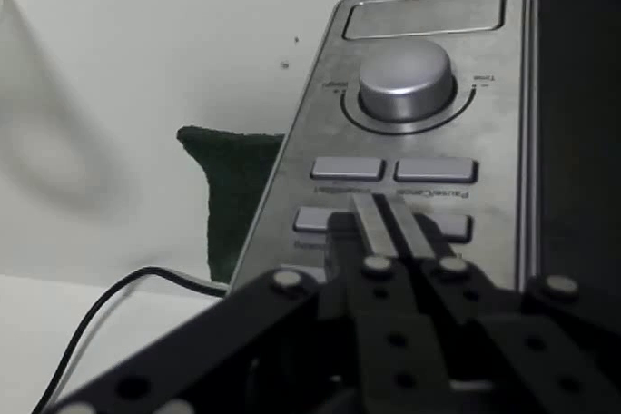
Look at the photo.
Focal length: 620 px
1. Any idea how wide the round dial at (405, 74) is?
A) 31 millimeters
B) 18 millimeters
A
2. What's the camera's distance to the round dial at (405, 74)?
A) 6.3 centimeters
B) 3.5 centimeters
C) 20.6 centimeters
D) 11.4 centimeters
C
